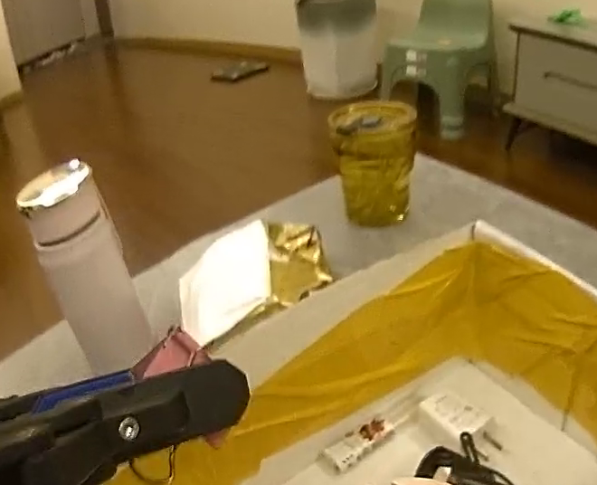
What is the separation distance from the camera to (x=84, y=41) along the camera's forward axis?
523.5 centimetres

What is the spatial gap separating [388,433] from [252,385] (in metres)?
0.108

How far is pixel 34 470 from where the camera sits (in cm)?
8.3

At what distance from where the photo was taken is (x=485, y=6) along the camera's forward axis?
175.4 cm

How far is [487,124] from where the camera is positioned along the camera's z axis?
1.952 m

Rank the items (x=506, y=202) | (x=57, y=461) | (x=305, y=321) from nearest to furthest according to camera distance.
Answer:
1. (x=57, y=461)
2. (x=305, y=321)
3. (x=506, y=202)

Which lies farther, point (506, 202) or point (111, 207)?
point (111, 207)

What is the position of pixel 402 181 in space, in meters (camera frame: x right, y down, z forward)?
(0.101, -0.062, 0.554)

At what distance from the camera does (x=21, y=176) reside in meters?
2.487

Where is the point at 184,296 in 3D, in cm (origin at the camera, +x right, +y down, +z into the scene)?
(-9.6, 4.1, 46.3)

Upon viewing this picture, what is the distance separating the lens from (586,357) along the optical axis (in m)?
0.276

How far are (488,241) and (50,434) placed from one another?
27.9 centimetres

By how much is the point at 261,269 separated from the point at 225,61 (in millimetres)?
3141

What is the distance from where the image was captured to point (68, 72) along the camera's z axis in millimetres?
4410

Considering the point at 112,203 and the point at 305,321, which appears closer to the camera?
the point at 305,321

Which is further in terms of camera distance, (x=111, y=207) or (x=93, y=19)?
(x=93, y=19)

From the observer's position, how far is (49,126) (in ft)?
10.209

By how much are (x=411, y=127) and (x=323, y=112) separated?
70.31 inches

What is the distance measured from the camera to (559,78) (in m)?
1.434

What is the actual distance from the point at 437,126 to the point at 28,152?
84.06 inches

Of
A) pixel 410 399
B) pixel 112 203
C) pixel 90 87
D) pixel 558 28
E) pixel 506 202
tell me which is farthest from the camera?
pixel 90 87

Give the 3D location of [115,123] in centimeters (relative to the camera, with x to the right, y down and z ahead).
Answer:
(-95.3, -64.3, 274.8)

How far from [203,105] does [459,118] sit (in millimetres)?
1328
